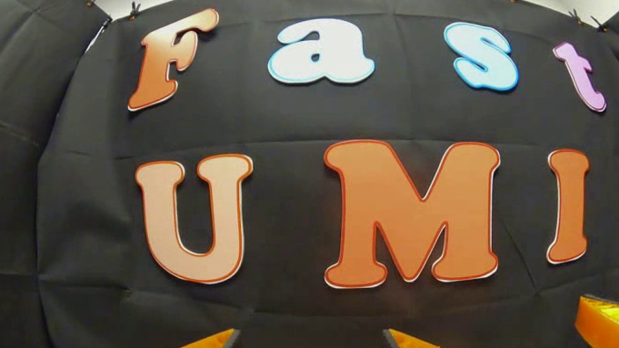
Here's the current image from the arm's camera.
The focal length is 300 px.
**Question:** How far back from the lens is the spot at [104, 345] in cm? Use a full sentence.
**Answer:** From the viewpoint of this photo, the spot at [104, 345] is 53.0 centimetres away.

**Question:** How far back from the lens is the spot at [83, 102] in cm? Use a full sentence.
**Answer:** From the viewpoint of this photo, the spot at [83, 102] is 65.2 centimetres away.

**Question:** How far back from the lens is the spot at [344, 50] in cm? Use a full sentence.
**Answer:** From the viewpoint of this photo, the spot at [344, 50] is 62.4 centimetres away.

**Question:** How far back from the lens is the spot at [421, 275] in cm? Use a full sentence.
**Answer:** From the viewpoint of this photo, the spot at [421, 275] is 52.3 centimetres away.

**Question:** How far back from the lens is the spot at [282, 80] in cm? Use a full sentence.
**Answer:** From the viewpoint of this photo, the spot at [282, 80] is 62.2 centimetres away.

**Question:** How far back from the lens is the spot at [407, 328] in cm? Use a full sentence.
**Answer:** From the viewpoint of this photo, the spot at [407, 328] is 52.3 centimetres away.

